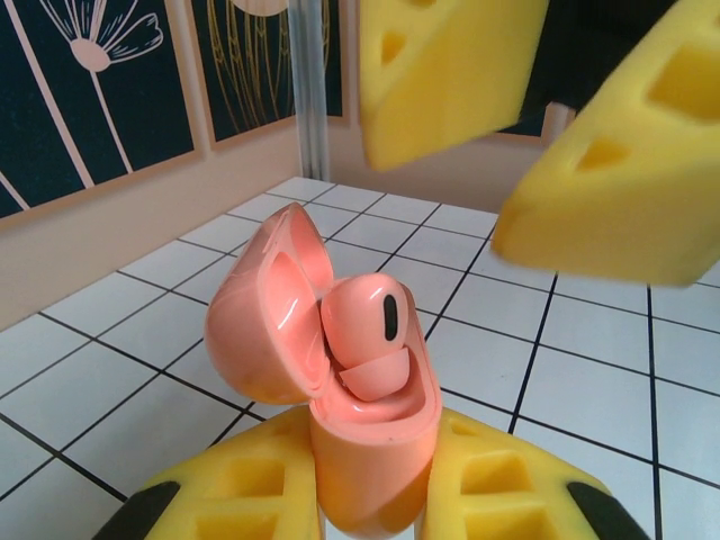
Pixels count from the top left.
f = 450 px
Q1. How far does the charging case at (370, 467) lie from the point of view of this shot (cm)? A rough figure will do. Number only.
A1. 7

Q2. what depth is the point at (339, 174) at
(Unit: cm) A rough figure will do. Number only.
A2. 89

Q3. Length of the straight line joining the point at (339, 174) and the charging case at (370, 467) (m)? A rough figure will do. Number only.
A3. 0.85

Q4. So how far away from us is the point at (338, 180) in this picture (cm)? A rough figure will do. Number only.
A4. 89

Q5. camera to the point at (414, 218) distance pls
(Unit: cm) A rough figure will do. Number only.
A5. 69

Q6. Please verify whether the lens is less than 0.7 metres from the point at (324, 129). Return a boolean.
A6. False

